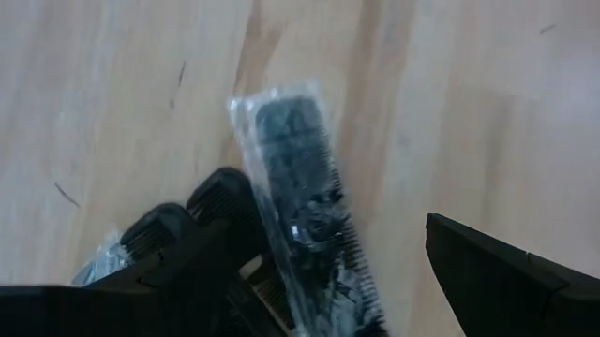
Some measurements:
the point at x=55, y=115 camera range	121mm
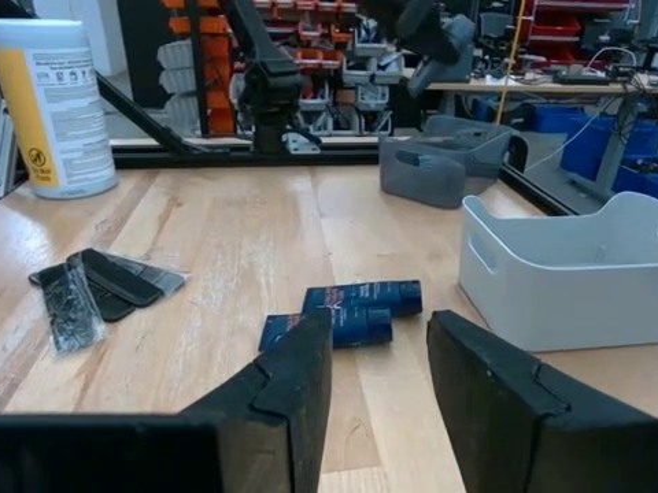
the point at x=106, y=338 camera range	346mm
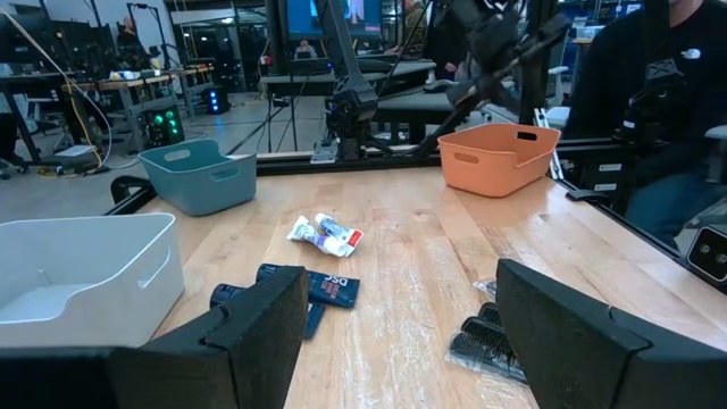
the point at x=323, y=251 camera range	449mm
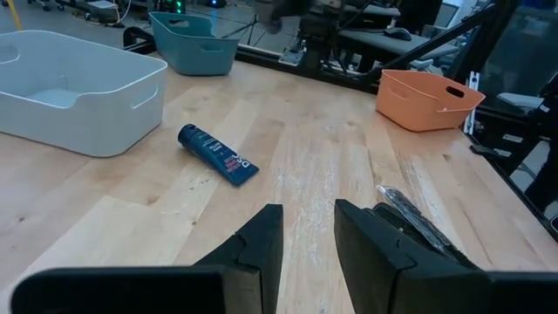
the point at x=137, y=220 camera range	254mm
